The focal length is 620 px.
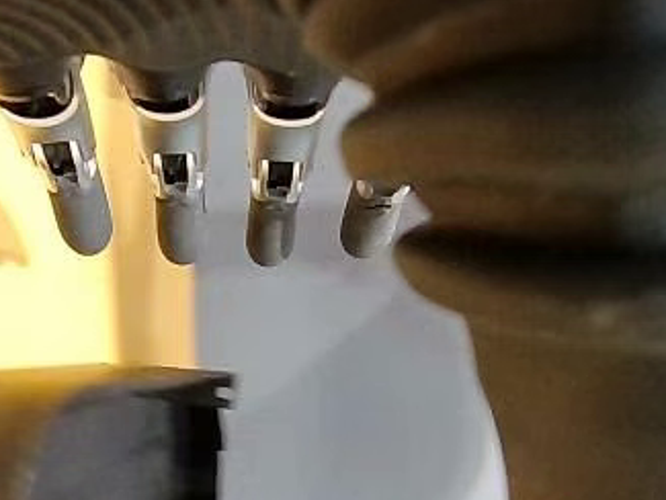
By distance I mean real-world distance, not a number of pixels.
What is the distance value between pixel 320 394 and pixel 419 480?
154mm

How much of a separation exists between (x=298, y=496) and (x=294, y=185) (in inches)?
25.02

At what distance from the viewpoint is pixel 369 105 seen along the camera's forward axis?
2.70 inches

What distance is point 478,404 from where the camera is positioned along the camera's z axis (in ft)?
2.418

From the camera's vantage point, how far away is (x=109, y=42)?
0.087m

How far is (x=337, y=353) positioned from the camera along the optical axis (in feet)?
2.411

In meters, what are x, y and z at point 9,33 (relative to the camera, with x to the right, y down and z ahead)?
(-0.043, -0.028, 0.082)

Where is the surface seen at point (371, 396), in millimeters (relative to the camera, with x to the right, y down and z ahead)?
(46, 175, 732)

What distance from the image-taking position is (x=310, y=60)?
0.104 meters

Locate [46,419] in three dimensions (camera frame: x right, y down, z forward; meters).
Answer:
(-0.060, 0.035, 0.119)

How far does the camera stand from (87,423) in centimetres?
17.5

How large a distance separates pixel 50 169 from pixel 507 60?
0.356 feet

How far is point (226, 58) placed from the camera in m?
0.095

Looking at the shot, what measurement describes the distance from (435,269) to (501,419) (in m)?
0.016

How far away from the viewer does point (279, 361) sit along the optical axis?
73.0 cm

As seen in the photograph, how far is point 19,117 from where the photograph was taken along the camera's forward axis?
0.111 meters
